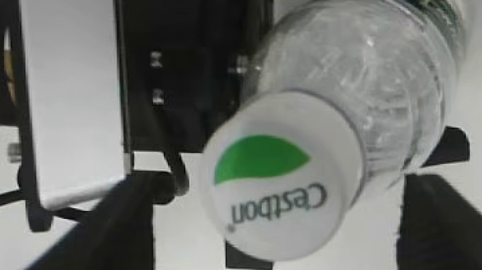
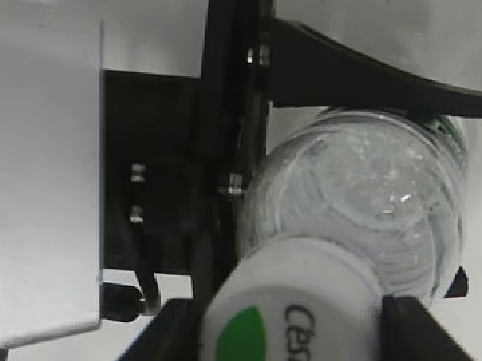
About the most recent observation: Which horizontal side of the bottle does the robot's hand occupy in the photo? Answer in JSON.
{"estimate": "left"}
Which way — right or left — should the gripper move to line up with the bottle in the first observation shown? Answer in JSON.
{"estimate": "right"}
